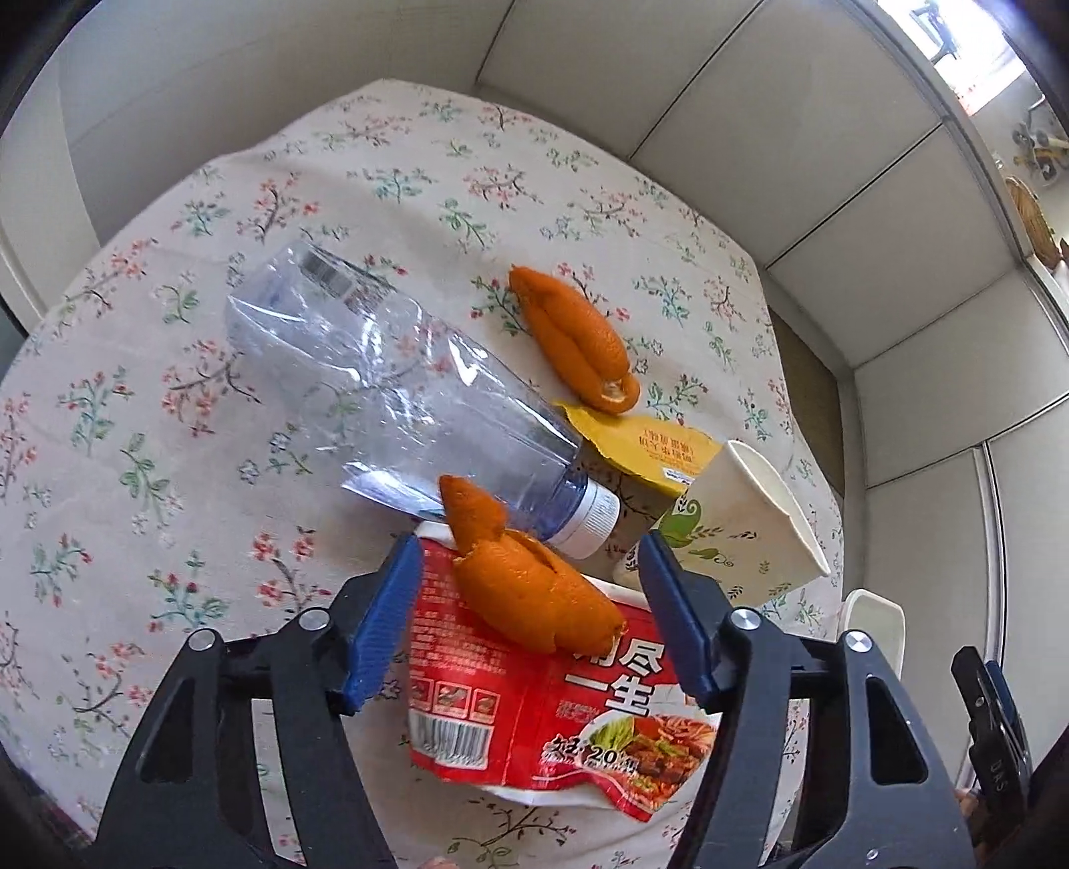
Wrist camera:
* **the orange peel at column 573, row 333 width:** 1.5 inches
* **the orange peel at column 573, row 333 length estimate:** 3.6 inches
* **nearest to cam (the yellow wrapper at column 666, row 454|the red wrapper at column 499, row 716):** the red wrapper
